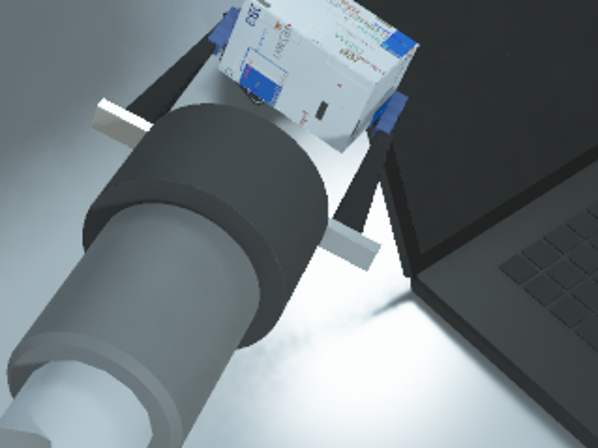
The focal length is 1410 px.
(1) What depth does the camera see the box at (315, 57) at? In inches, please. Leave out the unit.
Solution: 24.4
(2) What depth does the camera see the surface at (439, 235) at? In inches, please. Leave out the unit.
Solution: 31.1
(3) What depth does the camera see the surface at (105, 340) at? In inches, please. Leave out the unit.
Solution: 18.0
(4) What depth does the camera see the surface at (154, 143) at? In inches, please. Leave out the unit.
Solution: 21.0
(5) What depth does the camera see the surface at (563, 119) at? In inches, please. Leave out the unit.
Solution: 32.9
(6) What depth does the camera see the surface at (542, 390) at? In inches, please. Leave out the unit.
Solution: 29.1
